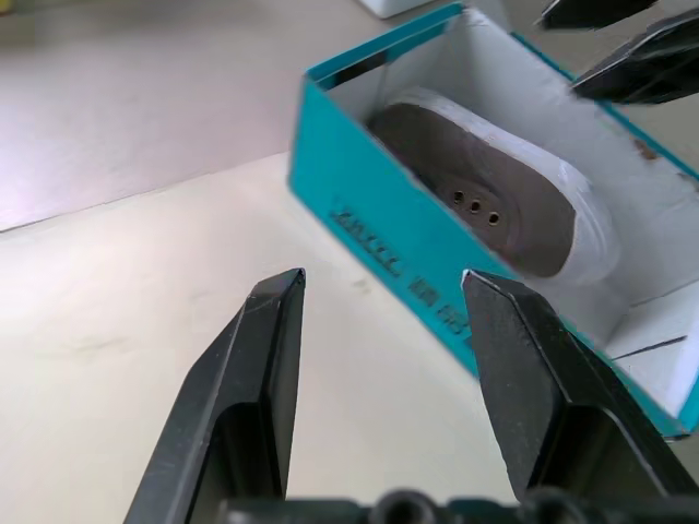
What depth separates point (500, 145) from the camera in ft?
0.795

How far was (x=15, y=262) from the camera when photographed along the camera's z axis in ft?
0.710

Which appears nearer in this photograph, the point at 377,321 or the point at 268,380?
the point at 268,380

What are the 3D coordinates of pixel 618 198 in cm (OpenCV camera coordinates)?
(16.0, -3.9, 25.1)

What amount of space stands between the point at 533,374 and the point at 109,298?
0.209 meters

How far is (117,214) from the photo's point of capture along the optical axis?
0.793 feet

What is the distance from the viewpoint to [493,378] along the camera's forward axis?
0.083 m

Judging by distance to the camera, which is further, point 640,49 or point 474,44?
point 474,44

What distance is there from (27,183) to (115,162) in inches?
1.86

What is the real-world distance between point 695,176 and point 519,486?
23.2 cm

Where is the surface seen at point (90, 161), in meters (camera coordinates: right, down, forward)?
(-0.156, -0.062, 0.258)

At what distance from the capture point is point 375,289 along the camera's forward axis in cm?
25.2

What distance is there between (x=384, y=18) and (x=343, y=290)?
0.270m

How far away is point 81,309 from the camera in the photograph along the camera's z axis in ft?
0.685

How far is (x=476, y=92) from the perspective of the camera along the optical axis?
0.282 metres

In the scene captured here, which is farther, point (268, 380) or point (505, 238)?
point (505, 238)

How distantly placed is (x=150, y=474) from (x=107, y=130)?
0.900ft

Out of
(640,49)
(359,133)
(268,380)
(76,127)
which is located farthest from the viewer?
(76,127)

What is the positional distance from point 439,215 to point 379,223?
4.2 cm

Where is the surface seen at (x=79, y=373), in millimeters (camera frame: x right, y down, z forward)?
(-122, 50, 193)

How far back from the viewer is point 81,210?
239mm

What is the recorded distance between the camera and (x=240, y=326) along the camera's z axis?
71 millimetres

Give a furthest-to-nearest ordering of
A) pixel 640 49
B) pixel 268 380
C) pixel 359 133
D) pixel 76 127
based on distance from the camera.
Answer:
1. pixel 76 127
2. pixel 359 133
3. pixel 640 49
4. pixel 268 380
